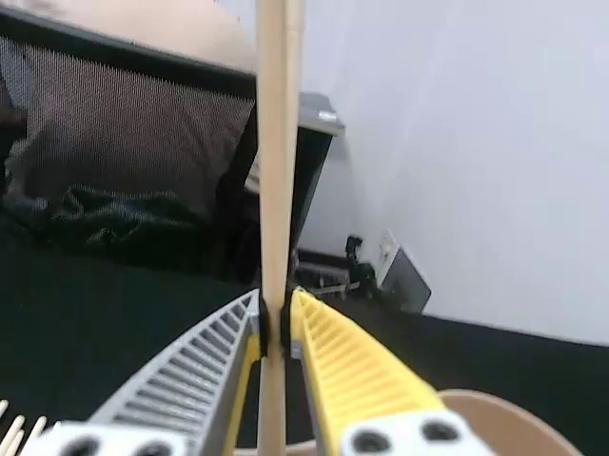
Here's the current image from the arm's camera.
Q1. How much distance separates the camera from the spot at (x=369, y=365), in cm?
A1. The spot at (x=369, y=365) sits about 9.4 cm away.

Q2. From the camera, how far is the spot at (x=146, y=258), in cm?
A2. 67.1 cm or so.

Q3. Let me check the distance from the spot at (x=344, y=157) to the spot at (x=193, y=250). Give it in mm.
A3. Around 1034 mm, point to point.

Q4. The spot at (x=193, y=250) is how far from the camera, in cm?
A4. The spot at (x=193, y=250) sits about 71.5 cm away.

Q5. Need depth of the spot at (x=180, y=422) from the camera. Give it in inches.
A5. It's roughly 3.1 in from the lens.

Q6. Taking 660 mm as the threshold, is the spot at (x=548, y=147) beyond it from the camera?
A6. yes

